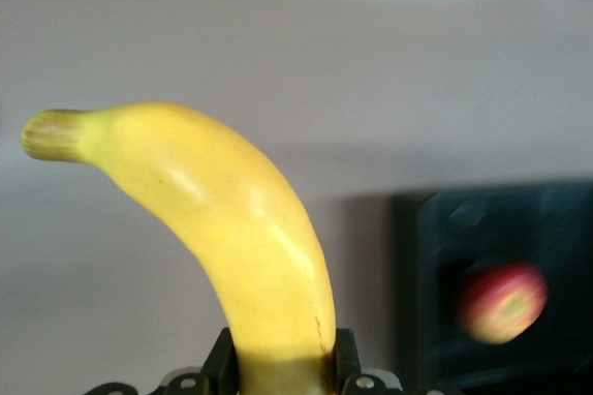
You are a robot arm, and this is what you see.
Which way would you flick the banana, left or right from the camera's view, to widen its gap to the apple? Left
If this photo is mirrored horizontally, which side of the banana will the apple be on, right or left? Left
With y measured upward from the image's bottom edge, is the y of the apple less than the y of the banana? Yes
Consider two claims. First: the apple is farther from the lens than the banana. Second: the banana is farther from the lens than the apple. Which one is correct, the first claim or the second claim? The first claim
